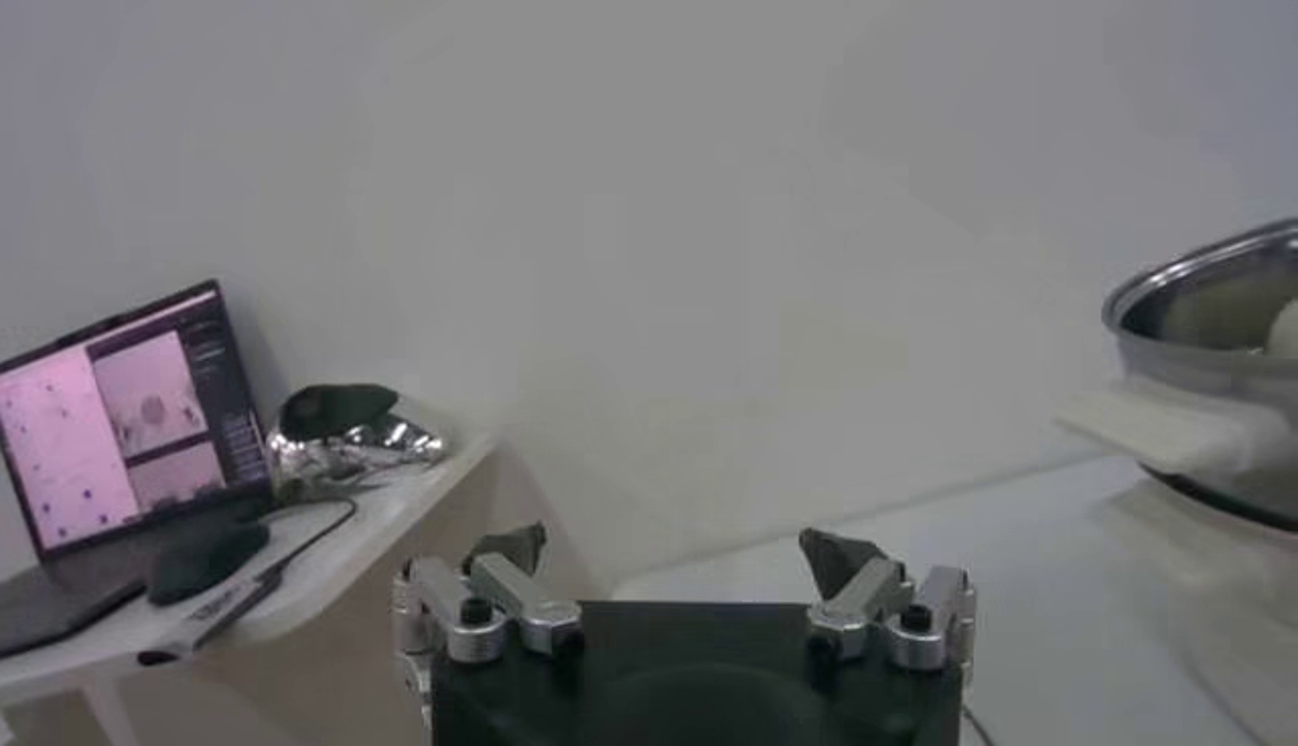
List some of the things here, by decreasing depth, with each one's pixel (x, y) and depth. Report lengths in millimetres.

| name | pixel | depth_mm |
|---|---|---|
| black laptop | [124, 438] | 783 |
| black computer mouse | [193, 566] | 509 |
| metal cooking pot | [1205, 400] | 273 |

